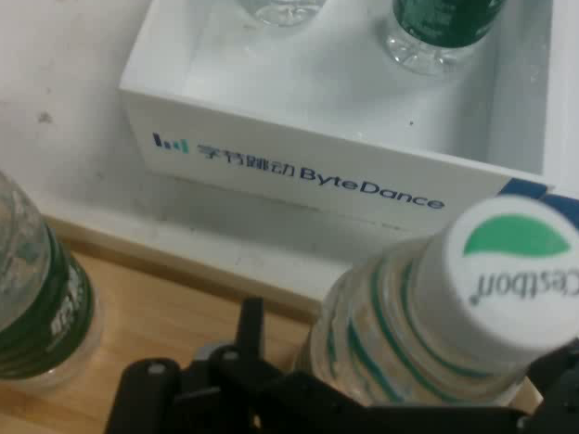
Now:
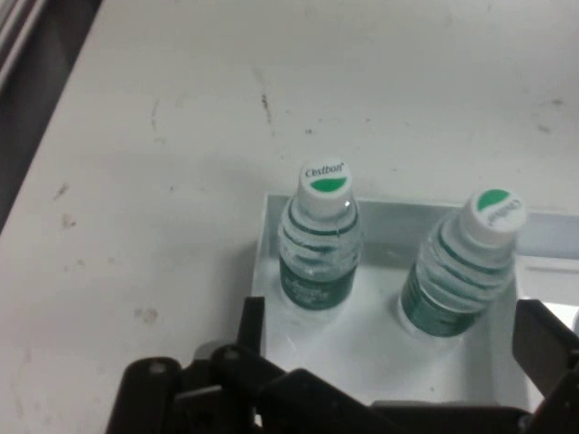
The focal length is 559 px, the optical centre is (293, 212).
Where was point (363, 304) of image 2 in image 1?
[343, 21]
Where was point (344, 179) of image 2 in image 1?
out of view
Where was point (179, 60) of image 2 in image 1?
out of view
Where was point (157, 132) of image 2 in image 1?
out of view
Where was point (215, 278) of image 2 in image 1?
out of view
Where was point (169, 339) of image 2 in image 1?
[82, 21]
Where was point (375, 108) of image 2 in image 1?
out of view
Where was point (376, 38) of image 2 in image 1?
out of view
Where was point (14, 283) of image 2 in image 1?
out of view
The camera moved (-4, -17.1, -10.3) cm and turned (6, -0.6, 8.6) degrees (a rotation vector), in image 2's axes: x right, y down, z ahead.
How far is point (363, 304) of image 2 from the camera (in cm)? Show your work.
In image 1: (343, 21)
Lens distortion: small
With the camera's turn undone = (343, 21) rotated by (-6, 0.6, -8.6) degrees = (323, 78)
Shift in y = 78 - 304 = -226 px
Pixels from centre = 78 - 212 = -134 px
Depth = (focal length × move down - pixels from centre × move ahead) / shift = (559 × (-17.1) - (-134) × (-10.3)) / (-226) = (-9558.9 - 1380.2) / (-226) = -10939.1 / (-226) = 48.4 cm
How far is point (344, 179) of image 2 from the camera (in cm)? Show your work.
In image 1: out of view, so can't triangulate
Depth by eye ≈ 33.8 cm
